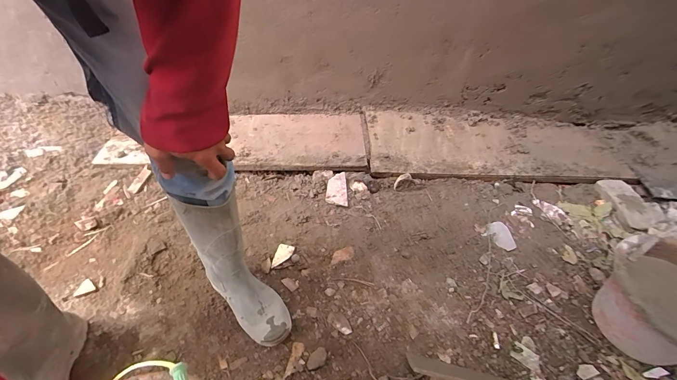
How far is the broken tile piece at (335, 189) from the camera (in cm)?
107.2
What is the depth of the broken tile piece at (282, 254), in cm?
90.0
